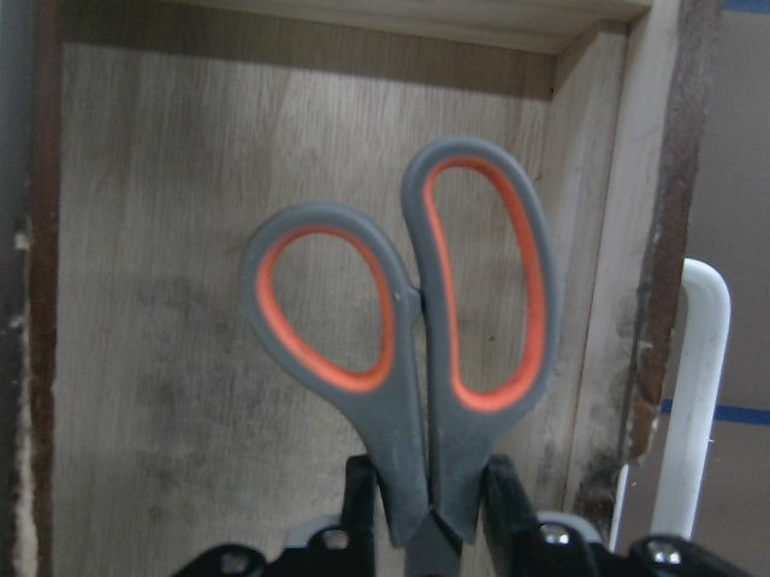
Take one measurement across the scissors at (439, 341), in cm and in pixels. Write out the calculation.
Real size ≈ 6.7 cm
Opposite edges: (338, 408), (555, 267)
Size in the image = √((555 - 338)² + (408 - 267)²) = 259 px
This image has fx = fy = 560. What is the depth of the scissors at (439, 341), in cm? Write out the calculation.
Distance = focal length · real size / size in the image = 560 · 6.7 / 259 = 14.5 cm
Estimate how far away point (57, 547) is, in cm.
21.3
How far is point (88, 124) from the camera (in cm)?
19.9
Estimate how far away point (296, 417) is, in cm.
21.3
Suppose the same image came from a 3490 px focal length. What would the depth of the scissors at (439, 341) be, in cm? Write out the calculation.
Distance = focal length · real size / size in the image = 3490 · 6.7 / 259 = 90.3 cm
